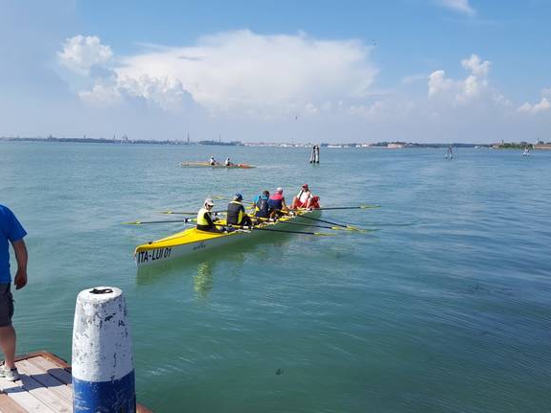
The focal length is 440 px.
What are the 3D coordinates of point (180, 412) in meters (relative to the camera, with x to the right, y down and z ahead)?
(-1.52, 3.30, 7.04)

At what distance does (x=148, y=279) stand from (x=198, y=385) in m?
6.34

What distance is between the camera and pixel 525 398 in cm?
791

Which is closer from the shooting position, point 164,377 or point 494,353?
point 164,377

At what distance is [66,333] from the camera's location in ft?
31.6

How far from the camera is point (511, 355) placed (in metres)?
9.46

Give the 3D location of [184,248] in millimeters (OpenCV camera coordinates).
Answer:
(-3151, 1459, 15199)

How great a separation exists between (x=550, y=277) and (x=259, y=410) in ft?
39.4

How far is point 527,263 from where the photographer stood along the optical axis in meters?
16.3

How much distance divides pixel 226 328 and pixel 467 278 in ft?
28.0

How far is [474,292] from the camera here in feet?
43.1

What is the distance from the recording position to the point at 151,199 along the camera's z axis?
1199 inches

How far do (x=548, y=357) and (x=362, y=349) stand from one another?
12.9ft

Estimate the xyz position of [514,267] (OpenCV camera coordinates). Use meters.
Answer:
(8.56, 2.20, 15.79)

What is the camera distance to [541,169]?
7381 centimetres

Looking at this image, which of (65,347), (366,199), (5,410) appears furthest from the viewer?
(366,199)

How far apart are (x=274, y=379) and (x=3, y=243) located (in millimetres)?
5165

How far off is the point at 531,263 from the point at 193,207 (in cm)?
1838

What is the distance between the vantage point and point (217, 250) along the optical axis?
654 inches

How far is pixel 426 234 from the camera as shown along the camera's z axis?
21.3m

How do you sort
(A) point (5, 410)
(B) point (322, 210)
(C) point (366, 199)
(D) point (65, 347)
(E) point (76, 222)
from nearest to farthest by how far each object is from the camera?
(A) point (5, 410), (D) point (65, 347), (E) point (76, 222), (B) point (322, 210), (C) point (366, 199)

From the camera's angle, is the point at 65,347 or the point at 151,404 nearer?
the point at 151,404
